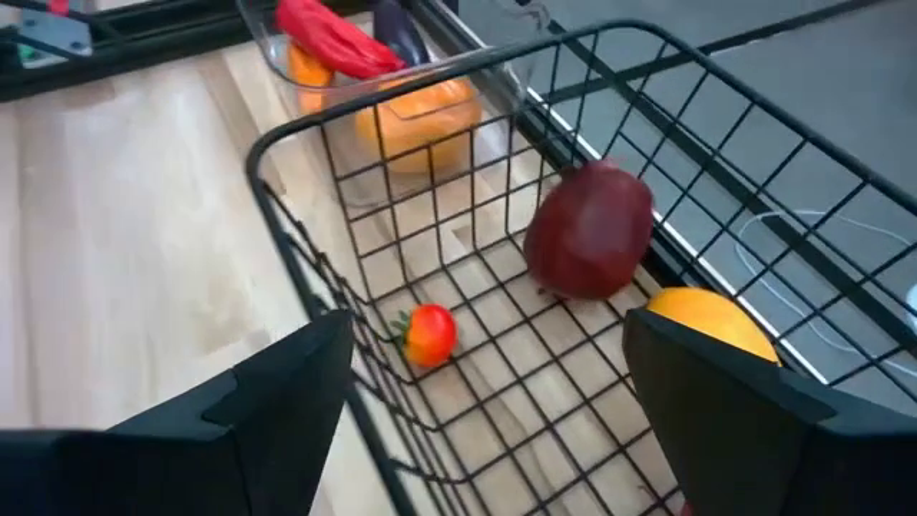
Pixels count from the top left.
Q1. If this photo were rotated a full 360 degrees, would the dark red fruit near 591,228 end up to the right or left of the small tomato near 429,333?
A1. Right

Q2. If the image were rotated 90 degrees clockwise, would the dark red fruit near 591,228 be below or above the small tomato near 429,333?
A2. Below

